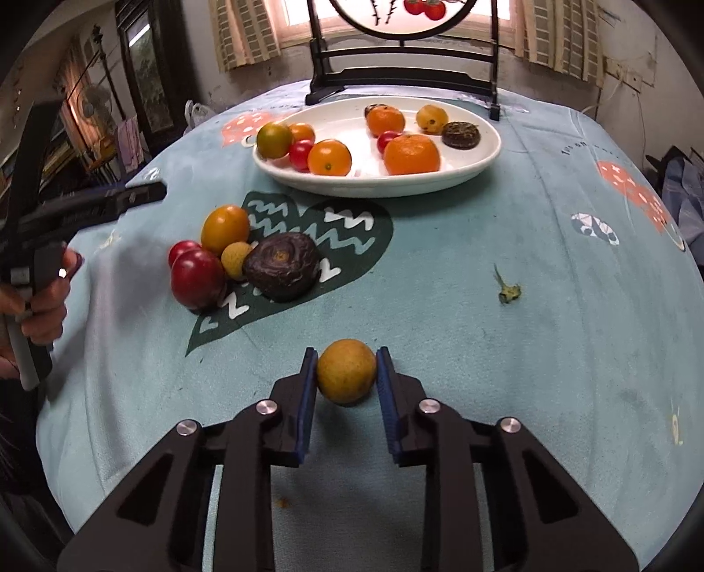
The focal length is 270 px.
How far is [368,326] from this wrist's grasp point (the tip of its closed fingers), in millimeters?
24

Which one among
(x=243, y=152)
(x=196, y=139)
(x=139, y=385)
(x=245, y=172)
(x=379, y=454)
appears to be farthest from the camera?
(x=196, y=139)

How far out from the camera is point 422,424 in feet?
0.24

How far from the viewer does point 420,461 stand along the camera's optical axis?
6.5 centimetres

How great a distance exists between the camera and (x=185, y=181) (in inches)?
11.68

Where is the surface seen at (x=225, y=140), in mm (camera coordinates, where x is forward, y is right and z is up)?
(359, -199, 238)

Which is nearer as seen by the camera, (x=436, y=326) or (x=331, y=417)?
(x=331, y=417)

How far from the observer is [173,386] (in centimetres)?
13.2

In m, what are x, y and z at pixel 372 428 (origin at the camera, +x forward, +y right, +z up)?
(0.109, 0.010, -0.063)

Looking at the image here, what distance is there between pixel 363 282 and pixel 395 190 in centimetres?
6.9

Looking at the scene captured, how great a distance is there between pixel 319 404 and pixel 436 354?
62 mm

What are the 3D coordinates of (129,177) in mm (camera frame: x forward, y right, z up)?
(1350, -1579, 789)

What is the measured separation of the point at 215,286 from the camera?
0.16 metres

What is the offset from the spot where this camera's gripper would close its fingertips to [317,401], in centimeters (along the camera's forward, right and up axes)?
(-0.8, -1.6, -1.8)

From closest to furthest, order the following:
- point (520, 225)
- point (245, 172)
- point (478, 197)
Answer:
point (520, 225) → point (478, 197) → point (245, 172)

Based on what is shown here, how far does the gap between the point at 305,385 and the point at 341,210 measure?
148 mm

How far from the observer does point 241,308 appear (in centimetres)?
16.4

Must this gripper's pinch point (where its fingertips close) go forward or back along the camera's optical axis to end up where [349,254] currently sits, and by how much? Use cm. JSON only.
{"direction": "forward", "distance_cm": 4.8}

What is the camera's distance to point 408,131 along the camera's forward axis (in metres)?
0.28

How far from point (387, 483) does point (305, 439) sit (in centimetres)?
5.2

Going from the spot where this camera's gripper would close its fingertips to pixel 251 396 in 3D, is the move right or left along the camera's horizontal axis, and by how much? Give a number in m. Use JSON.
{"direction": "left", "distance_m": 0.051}

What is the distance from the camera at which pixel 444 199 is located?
0.20 metres

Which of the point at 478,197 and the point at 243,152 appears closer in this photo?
the point at 478,197

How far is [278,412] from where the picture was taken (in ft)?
0.25

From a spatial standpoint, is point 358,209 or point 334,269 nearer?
point 334,269

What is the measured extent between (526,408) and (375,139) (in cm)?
29.3

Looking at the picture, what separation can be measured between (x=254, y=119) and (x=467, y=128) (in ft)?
1.17
